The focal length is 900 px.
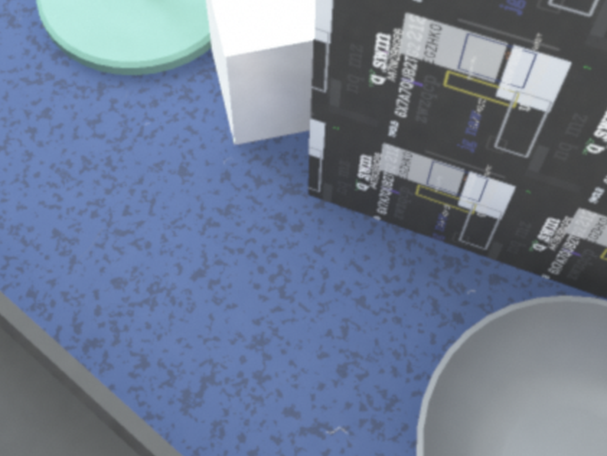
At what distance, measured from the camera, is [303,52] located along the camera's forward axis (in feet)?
1.652

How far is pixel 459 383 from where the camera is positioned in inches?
18.86

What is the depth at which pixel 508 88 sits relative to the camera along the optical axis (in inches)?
15.69

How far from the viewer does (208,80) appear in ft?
1.954

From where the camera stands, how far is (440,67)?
1.322 feet

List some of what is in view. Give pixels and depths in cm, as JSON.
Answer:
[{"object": "box", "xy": [263, 33], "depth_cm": 49.6}]

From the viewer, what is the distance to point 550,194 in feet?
1.499
